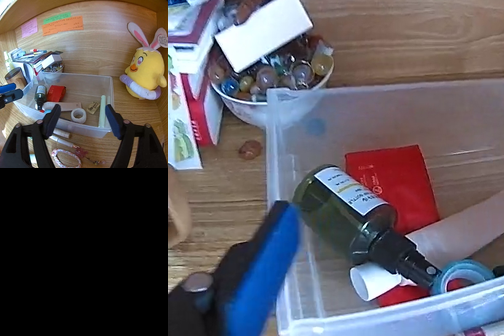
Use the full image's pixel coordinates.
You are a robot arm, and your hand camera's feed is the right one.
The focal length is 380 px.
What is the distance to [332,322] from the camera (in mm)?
143

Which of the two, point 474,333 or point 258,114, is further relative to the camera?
point 258,114

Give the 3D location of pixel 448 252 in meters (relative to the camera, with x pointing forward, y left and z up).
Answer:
(0.226, -0.068, -0.055)

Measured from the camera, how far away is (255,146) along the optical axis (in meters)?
0.319

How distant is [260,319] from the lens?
3.39 inches

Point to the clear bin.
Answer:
[415, 317]

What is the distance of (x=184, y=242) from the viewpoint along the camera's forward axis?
0.256m

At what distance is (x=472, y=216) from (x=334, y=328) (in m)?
0.146

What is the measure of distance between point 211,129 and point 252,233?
3.70 inches

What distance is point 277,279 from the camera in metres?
0.098

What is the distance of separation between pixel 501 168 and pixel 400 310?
0.646 ft

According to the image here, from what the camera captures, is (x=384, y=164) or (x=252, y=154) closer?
(x=384, y=164)

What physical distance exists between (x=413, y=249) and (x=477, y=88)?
137mm

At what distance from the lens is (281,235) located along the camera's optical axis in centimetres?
10.4

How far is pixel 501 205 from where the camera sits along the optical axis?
0.259m

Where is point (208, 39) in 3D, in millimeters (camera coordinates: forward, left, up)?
(269, 102, 94)

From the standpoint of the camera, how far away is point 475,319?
0.616ft

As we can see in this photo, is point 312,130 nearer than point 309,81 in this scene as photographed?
Yes
